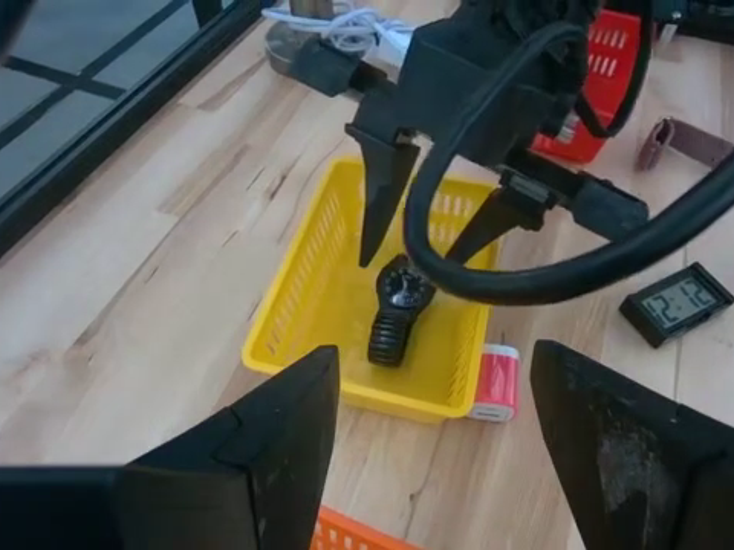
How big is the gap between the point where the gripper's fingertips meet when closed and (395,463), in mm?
175

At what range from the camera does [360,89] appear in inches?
9.55

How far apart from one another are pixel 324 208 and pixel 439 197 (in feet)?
0.244

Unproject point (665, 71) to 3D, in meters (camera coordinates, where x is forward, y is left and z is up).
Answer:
(0.466, -0.292, 0.200)

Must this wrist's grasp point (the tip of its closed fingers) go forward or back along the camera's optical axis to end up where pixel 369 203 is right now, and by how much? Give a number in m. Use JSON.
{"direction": "forward", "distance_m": 0.152}

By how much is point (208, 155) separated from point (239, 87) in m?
0.093

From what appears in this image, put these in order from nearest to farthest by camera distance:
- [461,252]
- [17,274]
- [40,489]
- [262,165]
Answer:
[40,489]
[461,252]
[17,274]
[262,165]

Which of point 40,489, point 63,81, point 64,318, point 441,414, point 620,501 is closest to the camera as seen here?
point 40,489

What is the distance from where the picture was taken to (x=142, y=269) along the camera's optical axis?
34.7 cm

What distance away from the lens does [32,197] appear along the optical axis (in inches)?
14.62

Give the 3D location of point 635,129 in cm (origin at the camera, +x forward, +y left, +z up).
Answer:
(41.7, -23.4, 12.7)

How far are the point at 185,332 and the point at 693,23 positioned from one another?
57.0cm

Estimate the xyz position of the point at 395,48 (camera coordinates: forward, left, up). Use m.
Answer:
(0.446, -0.026, 0.205)

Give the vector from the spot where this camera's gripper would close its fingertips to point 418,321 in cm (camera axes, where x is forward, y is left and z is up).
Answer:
(20.5, -1.6, -0.9)

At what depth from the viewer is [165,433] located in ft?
0.918

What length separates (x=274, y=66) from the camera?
48.1 cm

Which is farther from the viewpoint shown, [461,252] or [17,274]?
[17,274]

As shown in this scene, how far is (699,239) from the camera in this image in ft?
1.130

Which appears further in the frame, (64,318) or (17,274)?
(17,274)

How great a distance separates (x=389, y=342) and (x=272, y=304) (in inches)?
2.79

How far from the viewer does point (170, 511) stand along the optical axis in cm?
4.1

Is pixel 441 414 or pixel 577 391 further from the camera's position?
pixel 441 414

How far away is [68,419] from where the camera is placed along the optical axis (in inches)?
11.28

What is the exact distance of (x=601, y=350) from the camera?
0.975 ft

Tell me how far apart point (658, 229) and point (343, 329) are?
9.53 inches

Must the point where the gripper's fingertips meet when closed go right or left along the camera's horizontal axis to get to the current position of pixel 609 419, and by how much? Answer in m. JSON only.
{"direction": "right", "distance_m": 0.020}

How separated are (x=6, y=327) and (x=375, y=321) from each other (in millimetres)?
234
